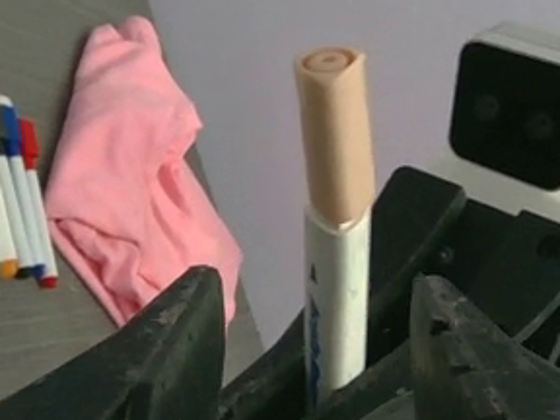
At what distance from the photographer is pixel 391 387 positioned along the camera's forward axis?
0.182 meters

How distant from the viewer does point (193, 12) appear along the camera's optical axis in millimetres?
851

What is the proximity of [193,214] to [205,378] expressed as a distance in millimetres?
535

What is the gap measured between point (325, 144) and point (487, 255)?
104 mm

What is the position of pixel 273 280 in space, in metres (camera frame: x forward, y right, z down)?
(0.797, -0.005, 0.066)

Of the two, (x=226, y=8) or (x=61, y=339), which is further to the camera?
(x=226, y=8)

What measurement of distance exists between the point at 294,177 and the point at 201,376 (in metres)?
0.675

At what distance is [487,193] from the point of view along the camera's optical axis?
0.836ft

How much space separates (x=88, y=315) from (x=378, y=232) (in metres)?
0.324

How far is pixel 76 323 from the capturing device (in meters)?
0.504

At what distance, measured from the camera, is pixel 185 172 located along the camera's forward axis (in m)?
0.730

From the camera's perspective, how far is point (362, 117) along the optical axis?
0.144 m

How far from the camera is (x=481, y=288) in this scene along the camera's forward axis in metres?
0.214

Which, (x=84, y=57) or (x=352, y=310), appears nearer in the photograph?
(x=352, y=310)

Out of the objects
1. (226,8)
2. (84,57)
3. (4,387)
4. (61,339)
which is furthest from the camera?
(226,8)

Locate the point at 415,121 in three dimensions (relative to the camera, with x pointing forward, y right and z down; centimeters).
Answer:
(77.2, 12.6, -8.2)

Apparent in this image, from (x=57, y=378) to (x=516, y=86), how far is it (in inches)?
7.23

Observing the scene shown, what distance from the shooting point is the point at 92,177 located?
542 mm

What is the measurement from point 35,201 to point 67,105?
12.5 centimetres

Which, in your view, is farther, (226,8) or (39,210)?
(226,8)

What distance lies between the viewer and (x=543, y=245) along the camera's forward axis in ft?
0.728

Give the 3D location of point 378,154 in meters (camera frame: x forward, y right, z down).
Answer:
(0.780, 0.093, -0.052)

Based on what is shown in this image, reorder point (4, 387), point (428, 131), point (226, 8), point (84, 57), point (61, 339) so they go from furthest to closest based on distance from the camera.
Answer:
point (226, 8)
point (428, 131)
point (84, 57)
point (61, 339)
point (4, 387)
